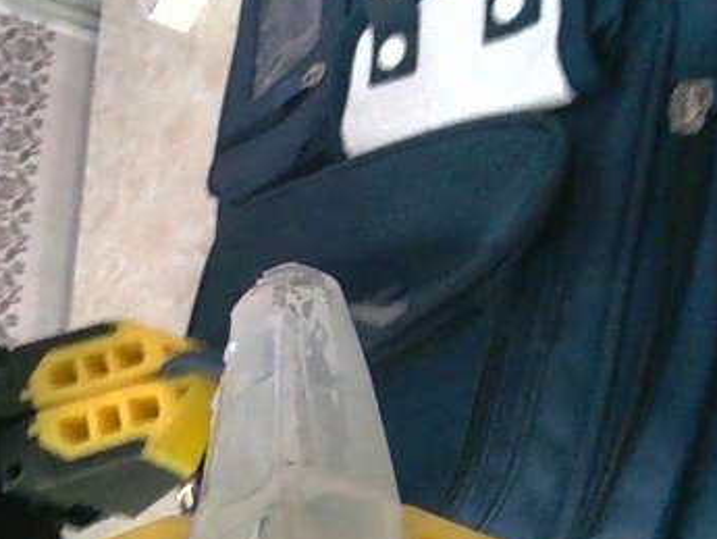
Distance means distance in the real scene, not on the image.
| the point at (x=262, y=111) to the point at (x=707, y=290) dist | 26 cm. |
| the point at (x=672, y=23) depth (from camera) | 27 cm. |
| the point at (x=32, y=413) distance from viewpoint | 26 cm. |
